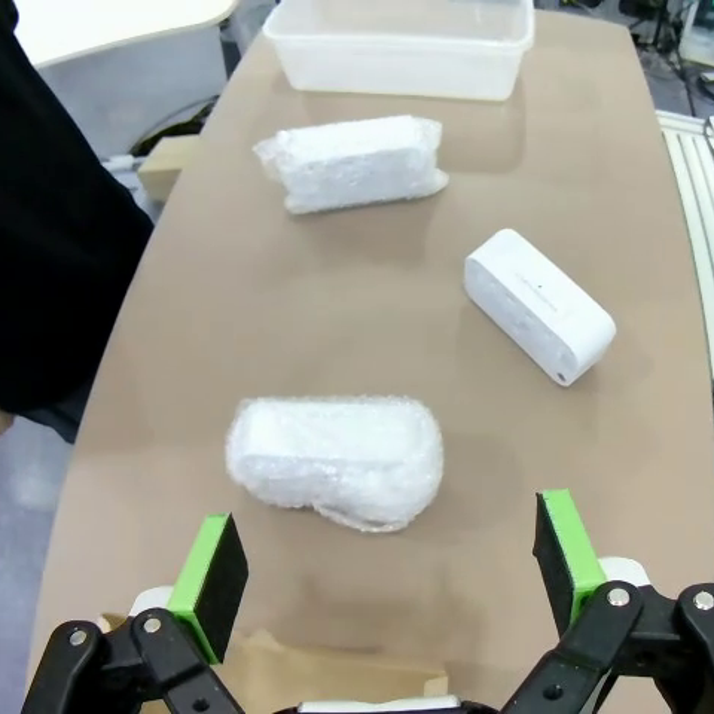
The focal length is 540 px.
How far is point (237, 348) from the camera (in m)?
0.499
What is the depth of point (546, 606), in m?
0.384
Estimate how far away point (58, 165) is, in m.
0.526
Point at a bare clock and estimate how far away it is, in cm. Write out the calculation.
Location: (539, 305)
Opposite edges: (478, 247), (595, 361)
Apparent size = sqrt((595 - 478)^2 + (361 - 247)^2) = 163 px
Physical size ≈ 13.5 cm
Depth = focal length * physical size / apparent size = 540 * 13.5 / 163 = 44.7 cm
